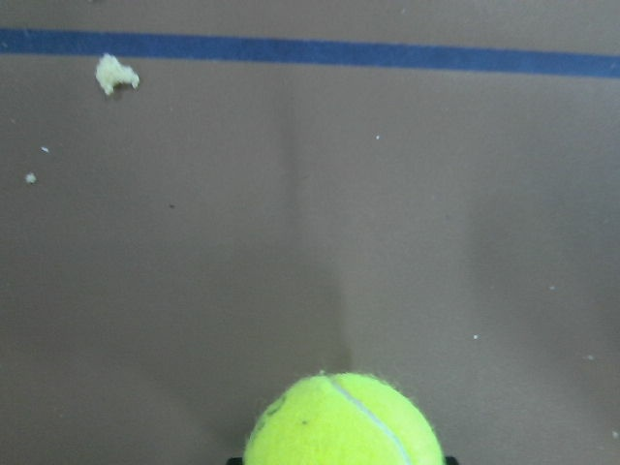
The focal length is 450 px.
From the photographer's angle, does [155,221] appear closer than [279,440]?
No

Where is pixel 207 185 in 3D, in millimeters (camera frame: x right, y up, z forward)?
(-42, 20, 184)

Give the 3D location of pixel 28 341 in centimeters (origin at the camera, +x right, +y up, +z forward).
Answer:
(-11.4, -4.3, 18.1)

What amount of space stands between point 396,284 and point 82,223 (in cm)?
13.1

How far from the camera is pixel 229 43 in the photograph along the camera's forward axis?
7.16 inches

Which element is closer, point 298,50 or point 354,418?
point 354,418

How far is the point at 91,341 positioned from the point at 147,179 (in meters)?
0.069

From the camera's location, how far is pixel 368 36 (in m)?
0.186

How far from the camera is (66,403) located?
0.599 ft

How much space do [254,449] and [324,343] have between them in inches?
2.20

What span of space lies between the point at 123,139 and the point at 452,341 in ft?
0.526

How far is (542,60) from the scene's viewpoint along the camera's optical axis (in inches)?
7.51

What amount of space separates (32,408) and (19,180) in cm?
9.2

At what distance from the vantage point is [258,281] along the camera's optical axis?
186 mm

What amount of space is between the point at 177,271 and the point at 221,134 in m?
0.059

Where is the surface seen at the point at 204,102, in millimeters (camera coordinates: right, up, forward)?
(-43, 54, 182)

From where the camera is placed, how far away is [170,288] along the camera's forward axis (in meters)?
0.184

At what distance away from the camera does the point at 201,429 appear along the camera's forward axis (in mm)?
187

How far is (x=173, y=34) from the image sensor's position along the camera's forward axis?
7.10 inches

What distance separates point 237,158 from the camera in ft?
0.604

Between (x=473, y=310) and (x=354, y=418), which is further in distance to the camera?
(x=473, y=310)
